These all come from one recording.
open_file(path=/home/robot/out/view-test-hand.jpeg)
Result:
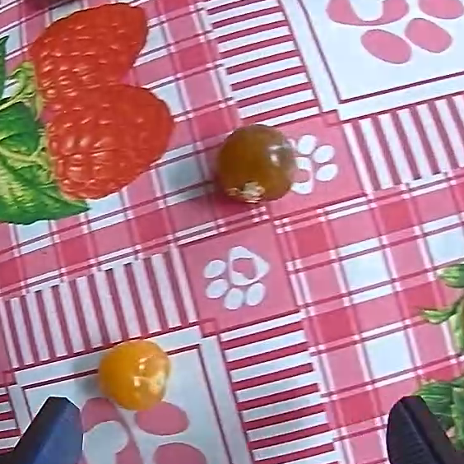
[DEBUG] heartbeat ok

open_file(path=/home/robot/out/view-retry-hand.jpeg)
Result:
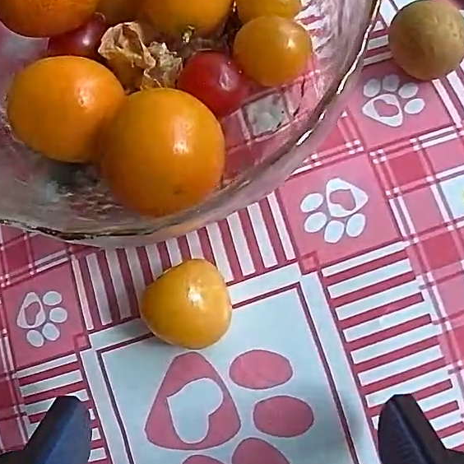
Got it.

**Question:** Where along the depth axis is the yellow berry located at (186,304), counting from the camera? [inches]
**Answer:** Approx. 5.0in.

